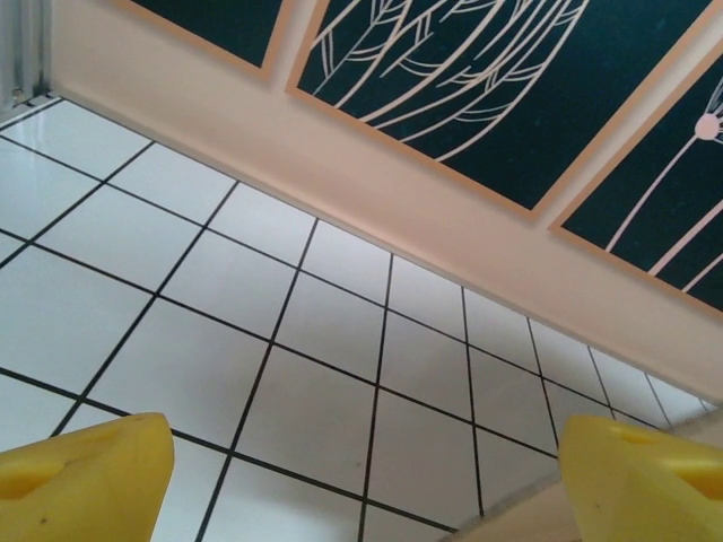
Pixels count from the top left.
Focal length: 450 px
what is distance between the point at column 436, row 490 and the point at column 319, row 272
[1] 37 cm [2] 14 cm [3] 9 cm [4] 23 cm
Answer: 4
Distance from the point at column 575, row 379 to the point at column 120, row 443?
[1] 55 cm [2] 14 cm [3] 7 cm [4] 28 cm
Answer: 1
Guess how far the point at column 295, row 151 is from the lens.
[1] 53 cm [2] 27 cm
Answer: 1
The point at column 120, row 443 — depth?
[1] 8 cm [2] 14 cm
Answer: 1
depth from camera for the point at column 436, row 490
[1] 34 cm [2] 57 cm [3] 95 cm
Answer: 1
Please report the distance between the lens and the point at column 89, row 411.
[1] 27 cm [2] 15 cm
Answer: 1
